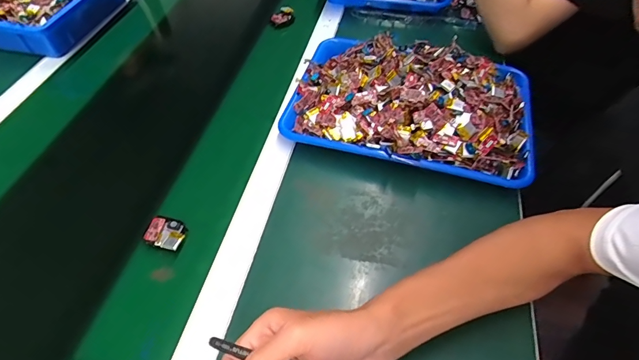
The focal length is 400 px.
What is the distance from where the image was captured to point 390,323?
0.322 meters

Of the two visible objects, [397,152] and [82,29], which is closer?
[397,152]

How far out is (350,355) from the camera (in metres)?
0.306

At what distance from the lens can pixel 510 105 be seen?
0.534 metres

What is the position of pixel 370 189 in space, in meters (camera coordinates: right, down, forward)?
(0.065, 0.012, 0.506)

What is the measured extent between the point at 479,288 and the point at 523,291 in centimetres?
5.2

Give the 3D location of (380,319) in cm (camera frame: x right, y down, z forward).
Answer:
(4.9, 11.2, 32.0)

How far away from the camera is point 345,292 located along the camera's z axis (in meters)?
0.429

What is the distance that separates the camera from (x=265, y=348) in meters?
0.283

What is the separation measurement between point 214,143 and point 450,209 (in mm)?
328

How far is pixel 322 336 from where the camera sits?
29.3 cm

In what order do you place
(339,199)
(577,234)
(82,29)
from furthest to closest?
(82,29) → (339,199) → (577,234)

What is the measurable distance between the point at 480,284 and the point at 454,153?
0.624 ft

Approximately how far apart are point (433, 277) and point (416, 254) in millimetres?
112

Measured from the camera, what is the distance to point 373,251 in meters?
0.451

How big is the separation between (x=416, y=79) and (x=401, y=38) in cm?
25.8

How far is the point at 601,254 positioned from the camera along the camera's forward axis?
0.346 m

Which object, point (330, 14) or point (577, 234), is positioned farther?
point (330, 14)

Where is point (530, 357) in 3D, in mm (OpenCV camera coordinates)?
(193, 162, 364)

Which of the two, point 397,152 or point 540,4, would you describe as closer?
point 397,152

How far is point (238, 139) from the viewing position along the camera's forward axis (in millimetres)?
569

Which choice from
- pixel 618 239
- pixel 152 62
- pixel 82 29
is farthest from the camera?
pixel 152 62

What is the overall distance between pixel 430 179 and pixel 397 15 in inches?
15.69
